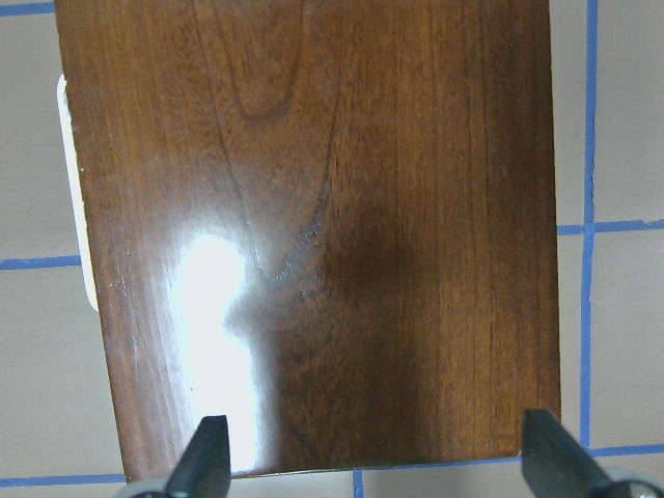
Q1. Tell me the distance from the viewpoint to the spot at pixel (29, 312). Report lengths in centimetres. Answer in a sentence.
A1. From the viewpoint of this photo, the spot at pixel (29, 312) is 49.1 centimetres away.

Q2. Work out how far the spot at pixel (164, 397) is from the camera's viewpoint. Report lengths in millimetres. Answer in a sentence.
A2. The distance from the camera to the spot at pixel (164, 397) is 279 millimetres.

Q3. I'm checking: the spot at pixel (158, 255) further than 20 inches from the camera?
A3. no

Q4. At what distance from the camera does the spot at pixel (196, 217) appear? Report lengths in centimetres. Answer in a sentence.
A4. The distance from the camera to the spot at pixel (196, 217) is 26.4 centimetres.

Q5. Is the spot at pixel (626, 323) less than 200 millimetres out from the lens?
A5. no

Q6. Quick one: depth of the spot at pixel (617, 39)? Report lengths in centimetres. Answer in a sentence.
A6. The camera sees the spot at pixel (617, 39) at a depth of 45.7 centimetres.

